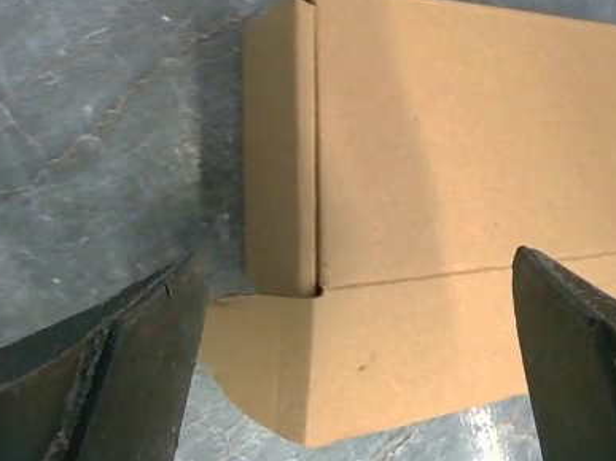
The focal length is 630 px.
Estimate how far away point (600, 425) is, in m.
0.095
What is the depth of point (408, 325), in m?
0.198
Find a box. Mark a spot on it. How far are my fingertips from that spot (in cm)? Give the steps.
Where the fingertips would meet: pixel (356, 267), depth ≈ 14.9 cm
Box: pixel (428, 135), depth ≈ 19.9 cm
Ahead = object depth - fingertip depth = 19.9 - 14.9 = 5.0 cm
Right of the fingertips ≈ 2.2 cm
Down from the fingertips ≈ -3.5 cm
Distance = √(ahead² + right² + down²) = √(5.0² + 2.2² + (-3.5)²) = 6.5 cm
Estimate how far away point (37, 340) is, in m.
0.092
